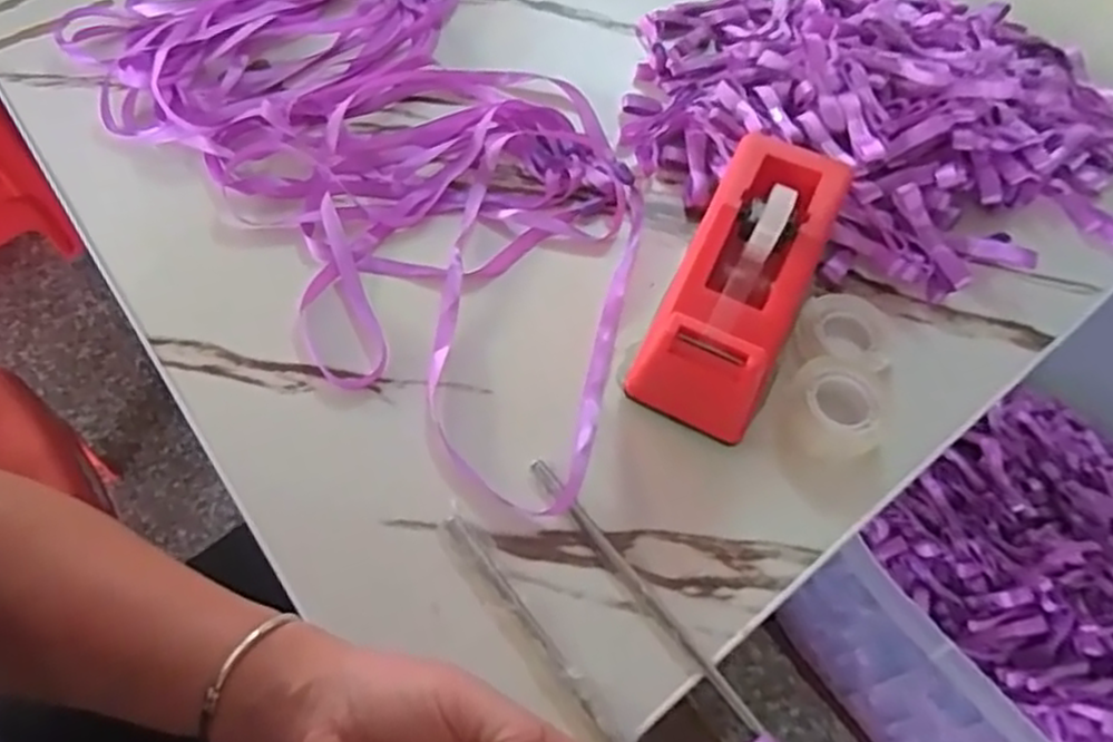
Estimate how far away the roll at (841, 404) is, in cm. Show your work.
Endpoints: (834, 360), (834, 464)
Physical size: about 5.2 cm
Size in the image = 464 - 360 = 104 px
Focal length: about 800 px
Distance from the camera = focal length * physical size / size in the image = 800 * 5.2 / 104 = 40.0 cm
